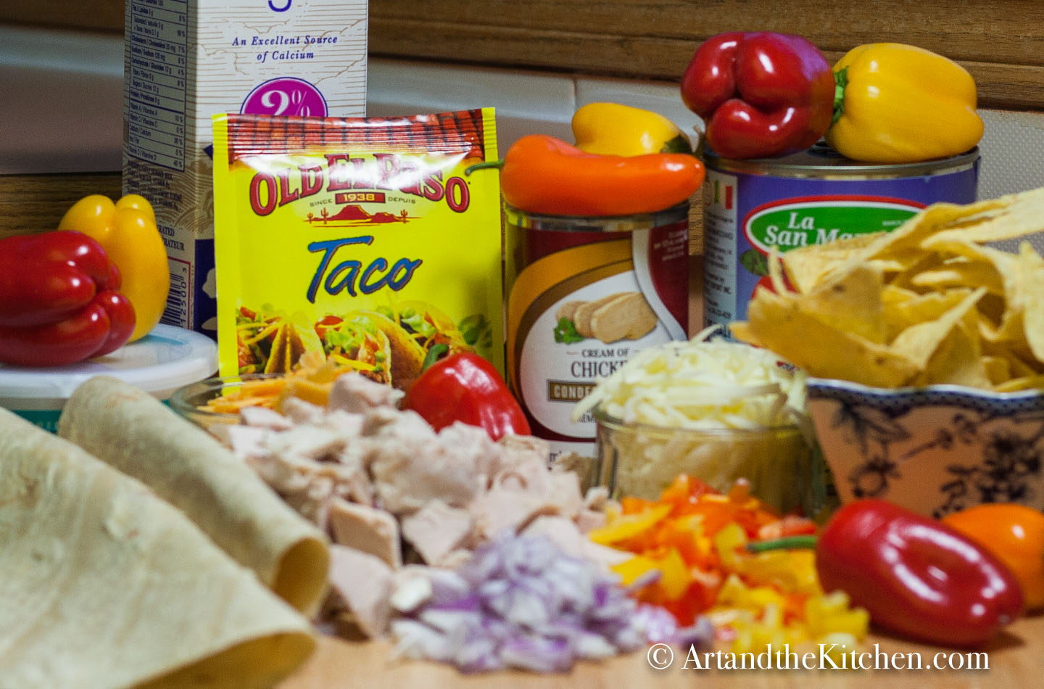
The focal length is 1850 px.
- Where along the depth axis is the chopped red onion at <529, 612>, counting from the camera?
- 54 centimetres
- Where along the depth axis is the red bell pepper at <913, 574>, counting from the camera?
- 54 centimetres
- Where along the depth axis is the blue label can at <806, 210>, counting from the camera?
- 66 centimetres
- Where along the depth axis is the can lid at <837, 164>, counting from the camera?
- 67 centimetres
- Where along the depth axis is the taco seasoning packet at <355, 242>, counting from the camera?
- 74 centimetres
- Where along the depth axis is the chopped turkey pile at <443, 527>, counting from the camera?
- 58 centimetres
